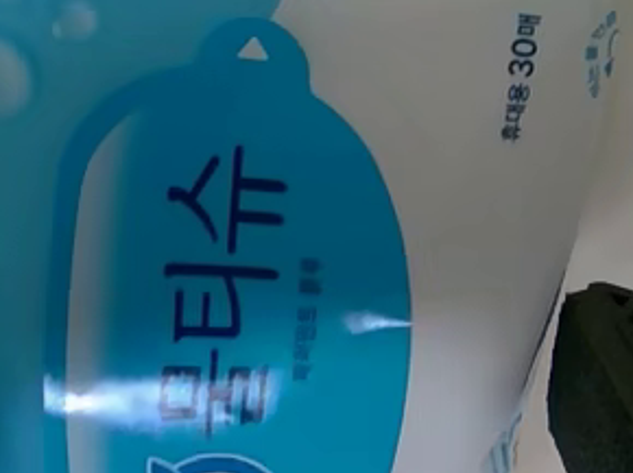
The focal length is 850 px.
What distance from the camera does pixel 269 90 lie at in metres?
0.095

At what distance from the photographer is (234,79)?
0.094 metres

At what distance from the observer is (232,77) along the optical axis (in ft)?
0.309

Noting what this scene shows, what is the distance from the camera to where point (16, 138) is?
0.095 m

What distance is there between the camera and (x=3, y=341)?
10.3cm

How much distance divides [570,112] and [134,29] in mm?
50

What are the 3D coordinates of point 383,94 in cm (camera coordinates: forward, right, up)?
(9.7, 0.7, 1.6)

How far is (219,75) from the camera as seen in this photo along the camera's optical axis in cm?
9.4

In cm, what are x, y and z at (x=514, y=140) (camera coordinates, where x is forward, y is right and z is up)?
(9.9, 2.3, 1.1)

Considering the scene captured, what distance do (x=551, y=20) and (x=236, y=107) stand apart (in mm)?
36

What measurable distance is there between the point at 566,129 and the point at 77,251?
5.8 centimetres

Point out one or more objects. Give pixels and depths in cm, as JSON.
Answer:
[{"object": "wet wipes pack", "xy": [228, 188], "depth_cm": 9.6}]

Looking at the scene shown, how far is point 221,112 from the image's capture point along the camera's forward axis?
9.5cm

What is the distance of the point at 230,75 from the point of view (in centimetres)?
9.4
